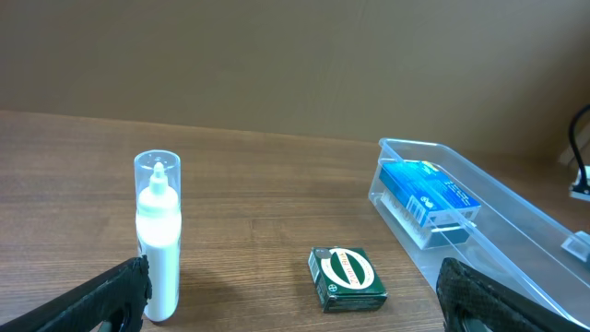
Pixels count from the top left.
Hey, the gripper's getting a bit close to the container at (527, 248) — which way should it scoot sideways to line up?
Right
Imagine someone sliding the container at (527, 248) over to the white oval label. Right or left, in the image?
Left
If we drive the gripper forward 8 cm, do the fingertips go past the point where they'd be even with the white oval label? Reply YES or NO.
NO
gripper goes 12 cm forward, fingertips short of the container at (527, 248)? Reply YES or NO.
YES
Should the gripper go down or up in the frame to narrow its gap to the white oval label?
Down
